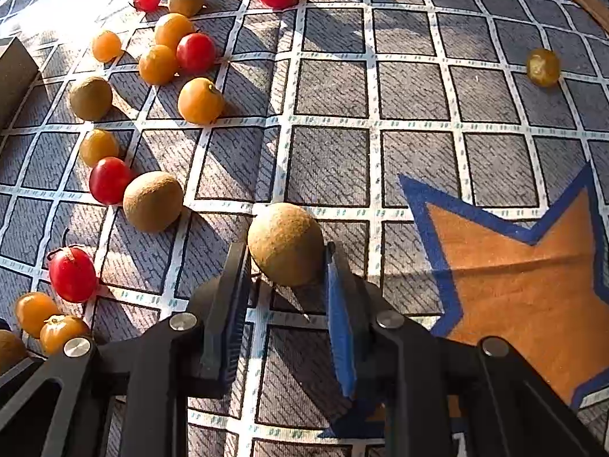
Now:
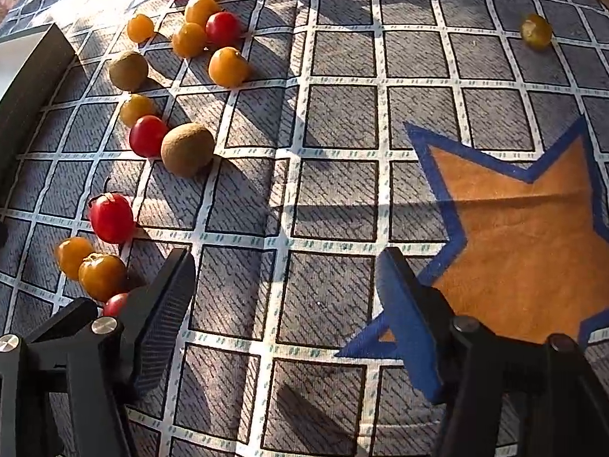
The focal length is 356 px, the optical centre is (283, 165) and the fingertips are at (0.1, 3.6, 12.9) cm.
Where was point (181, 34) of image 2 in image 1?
[149, 59]
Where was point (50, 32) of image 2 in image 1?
[11, 47]
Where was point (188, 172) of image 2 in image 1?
[154, 229]
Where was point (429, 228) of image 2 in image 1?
[423, 300]
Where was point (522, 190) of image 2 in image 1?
[524, 254]
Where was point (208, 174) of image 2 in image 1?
[177, 229]
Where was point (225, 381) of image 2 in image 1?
[202, 456]
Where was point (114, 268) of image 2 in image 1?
[77, 333]
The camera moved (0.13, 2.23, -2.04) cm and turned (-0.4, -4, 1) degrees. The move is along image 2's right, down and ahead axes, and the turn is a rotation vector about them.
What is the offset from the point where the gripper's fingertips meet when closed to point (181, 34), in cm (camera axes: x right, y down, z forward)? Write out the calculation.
Same point in image 1: (149, 59)
Lens distortion: too large to triangulate
Depth by eye ≈ 19.8 cm
Right of the camera ≈ -6.1 cm
Down from the camera ≈ -7.9 cm
Offset = (right, down, depth) - fingertips = (-6.1, -7.9, 19.8) - (0.1, 3.6, 12.9) = (-6.2, -11.5, 6.9) cm
Between the fingers? no
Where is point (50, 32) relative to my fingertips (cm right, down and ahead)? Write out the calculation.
Same point in image 1: (11, 47)
Lens distortion: too large to triangulate
Depth by eye ≈ 22.0 cm
Right of the camera ≈ -18.3 cm
Down from the camera ≈ -10.4 cm
Offset = (right, down, depth) - fingertips = (-18.3, -10.4, 22.0) - (0.1, 3.6, 12.9) = (-18.4, -14.0, 9.1) cm
Between the fingers? no
